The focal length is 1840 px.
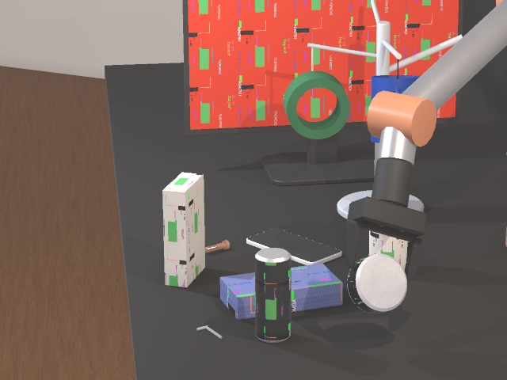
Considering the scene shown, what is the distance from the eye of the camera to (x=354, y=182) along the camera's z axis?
3.40m

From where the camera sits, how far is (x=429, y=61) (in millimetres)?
3427

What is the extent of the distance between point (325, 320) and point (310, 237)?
0.35 metres

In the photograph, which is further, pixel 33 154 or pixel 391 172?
pixel 33 154

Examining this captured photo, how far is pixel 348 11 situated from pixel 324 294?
2.389ft

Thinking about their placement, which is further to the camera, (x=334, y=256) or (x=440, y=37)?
(x=440, y=37)

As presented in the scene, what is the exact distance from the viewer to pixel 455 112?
11.378ft

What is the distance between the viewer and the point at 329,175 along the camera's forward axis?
3.41 metres

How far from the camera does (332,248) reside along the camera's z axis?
306.0 centimetres

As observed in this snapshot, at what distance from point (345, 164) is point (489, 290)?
2.074 feet

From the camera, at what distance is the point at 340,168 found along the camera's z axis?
135.81 inches

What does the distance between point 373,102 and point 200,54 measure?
0.69 meters

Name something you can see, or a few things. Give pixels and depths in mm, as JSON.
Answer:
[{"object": "box", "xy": [184, 229], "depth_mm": 2894}]

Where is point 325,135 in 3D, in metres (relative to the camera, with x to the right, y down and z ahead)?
(0.123, -0.093, 3.150)

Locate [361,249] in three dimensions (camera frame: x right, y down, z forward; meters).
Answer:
(0.181, 0.100, 3.079)

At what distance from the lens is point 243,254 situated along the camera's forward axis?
306.2 centimetres

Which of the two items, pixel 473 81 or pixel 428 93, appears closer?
pixel 428 93

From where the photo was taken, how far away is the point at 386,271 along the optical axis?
2.67 meters
